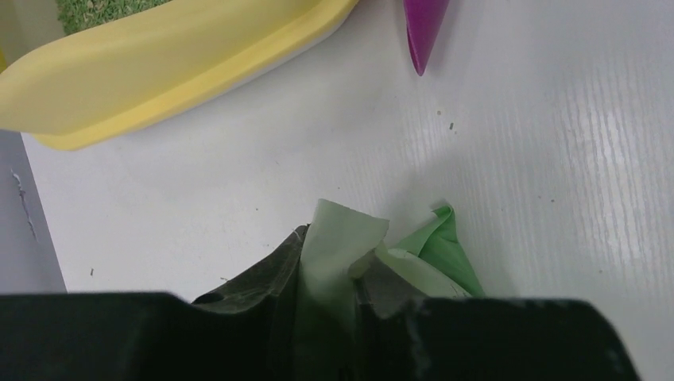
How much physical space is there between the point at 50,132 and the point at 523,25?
36.0 cm

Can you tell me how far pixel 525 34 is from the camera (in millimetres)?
220

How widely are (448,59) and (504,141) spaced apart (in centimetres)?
6.9

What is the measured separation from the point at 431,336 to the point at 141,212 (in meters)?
0.430

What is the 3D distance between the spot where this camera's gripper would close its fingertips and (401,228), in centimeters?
13.6

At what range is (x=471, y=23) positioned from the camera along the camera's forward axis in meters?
0.231

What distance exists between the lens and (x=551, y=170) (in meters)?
0.227

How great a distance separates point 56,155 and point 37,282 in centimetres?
18.9

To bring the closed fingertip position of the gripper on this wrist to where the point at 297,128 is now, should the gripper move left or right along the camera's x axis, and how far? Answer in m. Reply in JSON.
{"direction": "left", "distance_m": 0.033}

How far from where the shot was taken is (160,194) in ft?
1.228

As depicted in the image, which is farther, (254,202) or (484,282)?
(254,202)

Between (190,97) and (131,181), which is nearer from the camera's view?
(190,97)

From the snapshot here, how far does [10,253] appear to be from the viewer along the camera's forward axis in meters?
0.459

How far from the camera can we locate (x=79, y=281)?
0.464 meters

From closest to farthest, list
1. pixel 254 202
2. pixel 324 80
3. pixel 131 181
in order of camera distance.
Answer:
pixel 324 80 < pixel 254 202 < pixel 131 181

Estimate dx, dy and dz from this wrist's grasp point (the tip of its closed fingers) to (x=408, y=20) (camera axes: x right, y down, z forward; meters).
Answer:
(0.042, -0.115, 0.044)

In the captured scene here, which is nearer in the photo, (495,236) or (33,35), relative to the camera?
(495,236)

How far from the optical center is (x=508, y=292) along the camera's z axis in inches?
9.84

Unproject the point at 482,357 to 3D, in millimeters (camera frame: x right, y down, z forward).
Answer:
(13, 15, 30)

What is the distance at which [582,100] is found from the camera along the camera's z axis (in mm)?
214

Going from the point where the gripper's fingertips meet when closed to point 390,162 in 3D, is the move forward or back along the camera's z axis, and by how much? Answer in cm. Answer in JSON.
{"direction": "forward", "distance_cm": 11.9}

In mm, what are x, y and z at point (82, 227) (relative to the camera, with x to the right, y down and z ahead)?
(-336, 43, 442)

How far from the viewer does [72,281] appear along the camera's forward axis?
0.470 m

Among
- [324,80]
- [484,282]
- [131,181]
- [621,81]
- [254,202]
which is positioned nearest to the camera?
[621,81]

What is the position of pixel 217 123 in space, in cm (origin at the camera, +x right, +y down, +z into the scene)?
(-11.9, -6.8, 32.8)

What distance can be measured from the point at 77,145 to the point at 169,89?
0.118 meters

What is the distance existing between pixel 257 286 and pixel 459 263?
203mm
